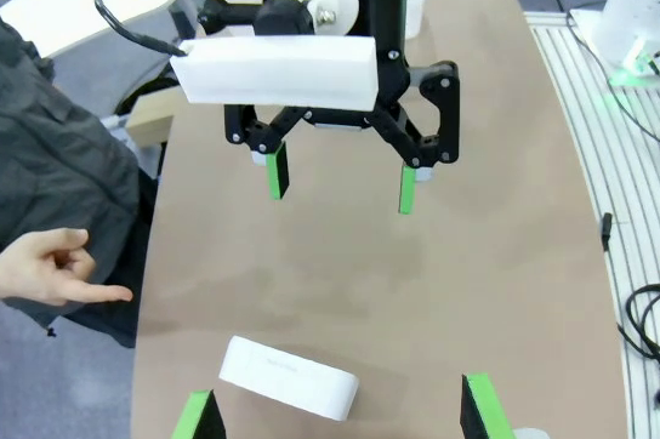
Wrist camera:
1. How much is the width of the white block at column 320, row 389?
Roughly 4.8 centimeters.
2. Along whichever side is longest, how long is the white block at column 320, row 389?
It's about 13.6 centimeters long.
